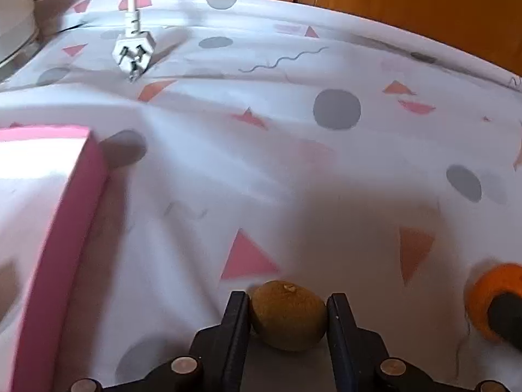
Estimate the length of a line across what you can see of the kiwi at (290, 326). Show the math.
True size ≈ 2.6 cm
Edge pixels: (283, 280), (295, 353)
Size in pixels = sqrt((295 - 283)^2 + (353 - 280)^2) = 74 px
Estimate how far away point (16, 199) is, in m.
0.134
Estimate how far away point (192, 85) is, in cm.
20.2
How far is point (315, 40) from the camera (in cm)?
28.4
